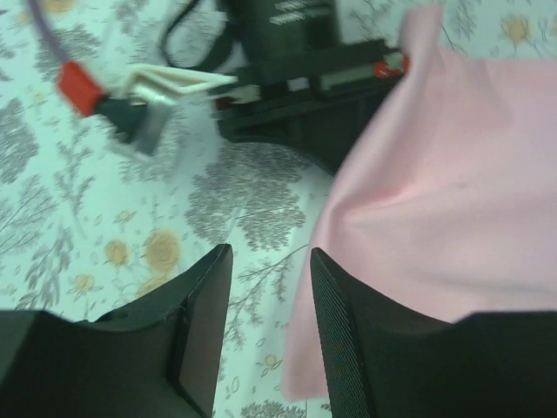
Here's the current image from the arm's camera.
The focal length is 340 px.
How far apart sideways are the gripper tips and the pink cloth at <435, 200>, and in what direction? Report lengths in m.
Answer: 0.105 m right or so.
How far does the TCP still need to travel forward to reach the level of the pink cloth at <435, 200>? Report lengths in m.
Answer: Around 0.063 m to go.
